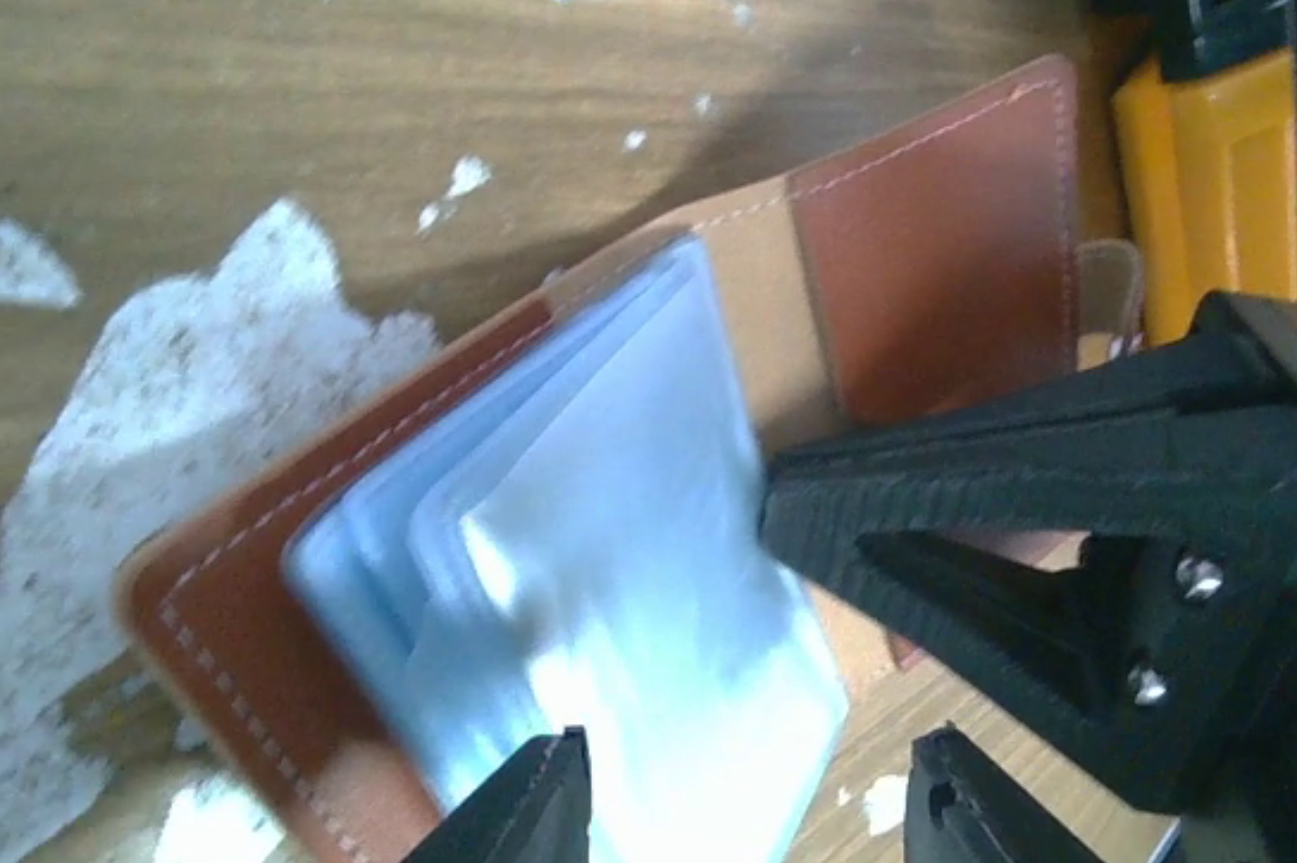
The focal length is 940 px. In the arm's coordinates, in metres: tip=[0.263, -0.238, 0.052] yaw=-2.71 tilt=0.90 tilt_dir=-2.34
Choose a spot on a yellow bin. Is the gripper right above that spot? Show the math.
Yellow bin: at (1207, 146)
Where the gripper would land: (552, 707)
Error right in the picture ~ 0.179 m
Error up in the picture ~ 0.085 m
Picture right, in the arm's axes = (cos(yaw), sin(yaw)) = (cos(-2.71), sin(-2.71)) = (-0.908, -0.418)
Picture up, in the arm's axes = (-sin(yaw), cos(yaw)) = (0.418, -0.908)
Move = error right * picture right + error up * picture up = 0.179 * (-0.908, -0.418) + 0.085 * (0.418, -0.908) = (-0.127, -0.152) m
Target = tip + move = (0.263, -0.238) + (-0.127, -0.152) = (0.136, -0.390) m
Length of the move = sqrt((-0.127)**2 + (-0.152)**2) = 0.198 m
Lined up (within 0.02 m)? 0.198 >= 0.02, so no
